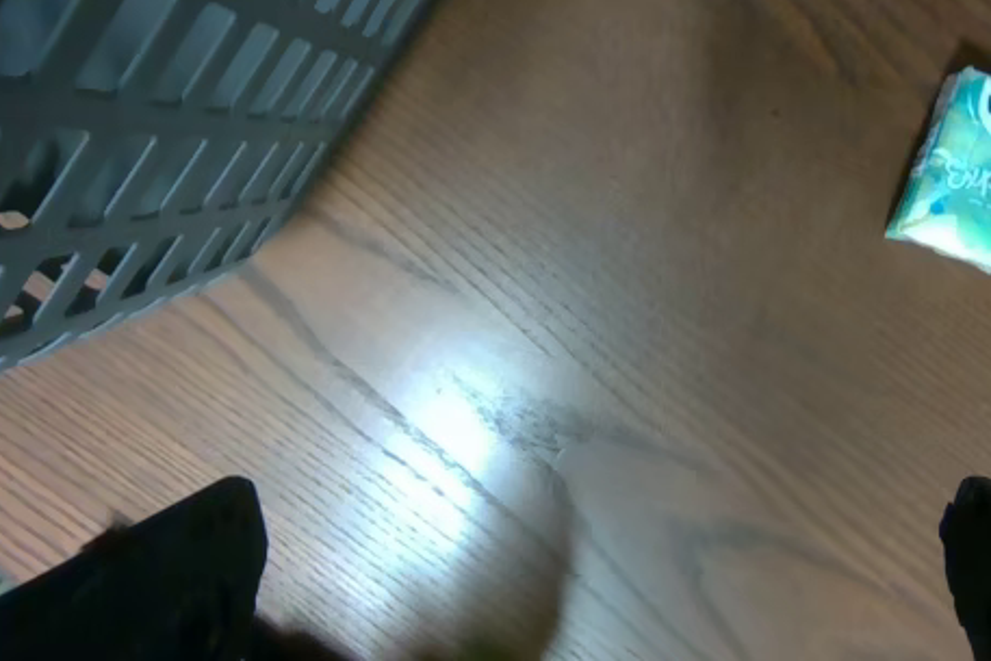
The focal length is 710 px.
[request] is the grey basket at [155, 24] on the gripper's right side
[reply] no
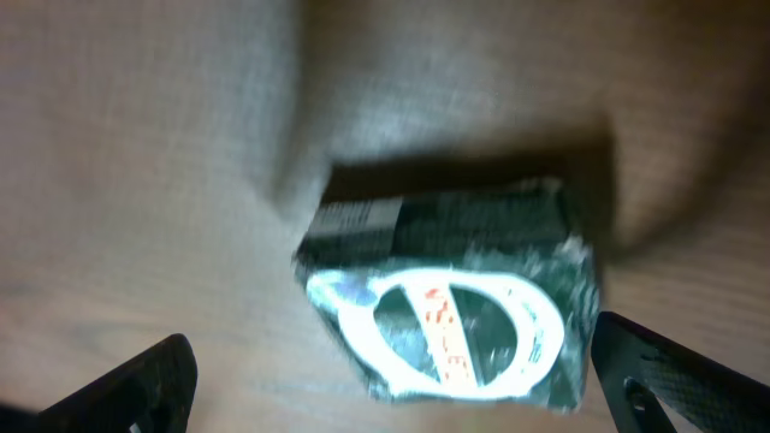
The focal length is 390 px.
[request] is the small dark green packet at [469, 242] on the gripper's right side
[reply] yes
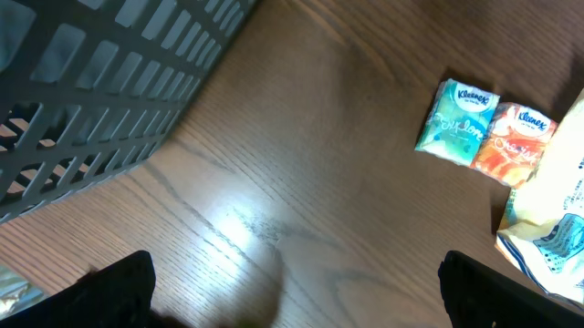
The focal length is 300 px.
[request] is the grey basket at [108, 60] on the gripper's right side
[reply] no
